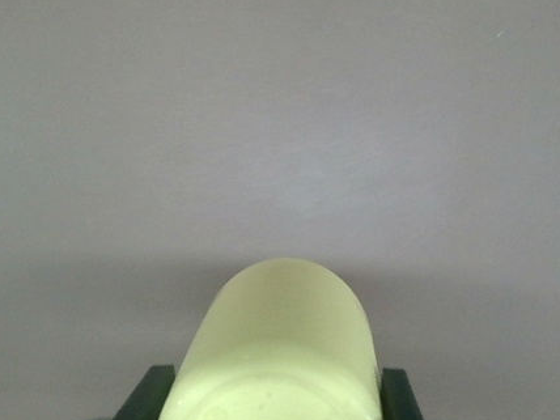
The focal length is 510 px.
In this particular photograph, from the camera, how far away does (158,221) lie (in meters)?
0.314

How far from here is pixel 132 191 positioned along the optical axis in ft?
1.035

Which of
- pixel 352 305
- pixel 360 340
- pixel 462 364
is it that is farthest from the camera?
pixel 462 364

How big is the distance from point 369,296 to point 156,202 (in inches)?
5.58

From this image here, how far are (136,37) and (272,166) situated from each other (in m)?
0.116

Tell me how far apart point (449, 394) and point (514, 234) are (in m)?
0.105

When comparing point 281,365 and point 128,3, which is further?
point 128,3

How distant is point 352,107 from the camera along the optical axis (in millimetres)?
308

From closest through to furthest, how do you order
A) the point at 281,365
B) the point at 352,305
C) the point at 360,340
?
the point at 281,365, the point at 360,340, the point at 352,305

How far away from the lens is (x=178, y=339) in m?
0.312

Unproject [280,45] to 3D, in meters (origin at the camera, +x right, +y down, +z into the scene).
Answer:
(0.001, -0.102, 0.312)

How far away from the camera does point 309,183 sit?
1.014ft

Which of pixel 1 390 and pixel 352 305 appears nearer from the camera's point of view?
pixel 352 305

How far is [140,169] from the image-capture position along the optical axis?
0.315m

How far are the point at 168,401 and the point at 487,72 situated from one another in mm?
268

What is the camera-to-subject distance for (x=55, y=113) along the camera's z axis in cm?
31.9

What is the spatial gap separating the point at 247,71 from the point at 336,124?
0.210 feet

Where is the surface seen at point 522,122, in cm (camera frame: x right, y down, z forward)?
(15.0, -5.4, 30.2)

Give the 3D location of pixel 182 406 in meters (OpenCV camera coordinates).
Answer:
(-0.025, 0.050, 0.131)

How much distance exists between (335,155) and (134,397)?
205mm

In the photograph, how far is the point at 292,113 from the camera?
31.1cm

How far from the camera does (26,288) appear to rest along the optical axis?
318 millimetres

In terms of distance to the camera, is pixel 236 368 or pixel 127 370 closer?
pixel 236 368
